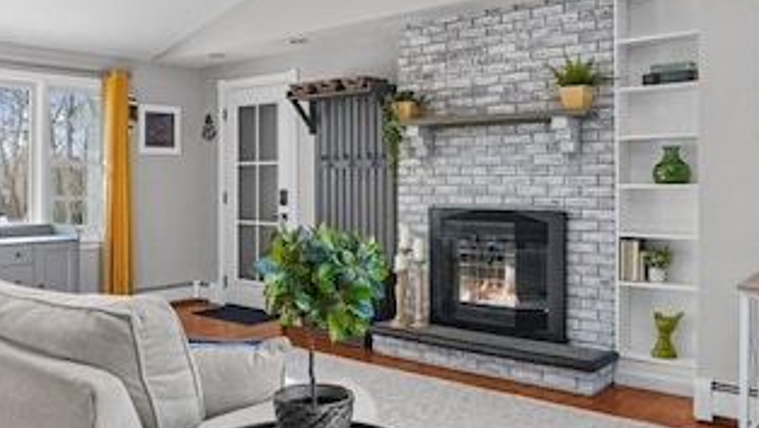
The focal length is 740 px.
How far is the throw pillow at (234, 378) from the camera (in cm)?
192.6
